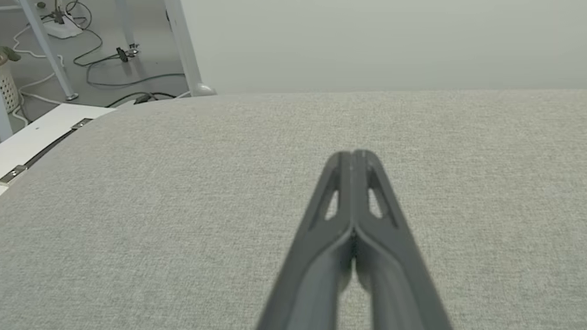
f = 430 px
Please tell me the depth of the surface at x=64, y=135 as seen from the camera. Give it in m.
0.85 m
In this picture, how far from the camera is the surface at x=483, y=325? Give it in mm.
227 mm
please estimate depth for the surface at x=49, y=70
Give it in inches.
62 in
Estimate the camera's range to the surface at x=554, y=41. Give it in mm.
585 mm
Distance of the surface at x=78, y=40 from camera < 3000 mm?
Yes
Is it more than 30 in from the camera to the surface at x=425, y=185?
No
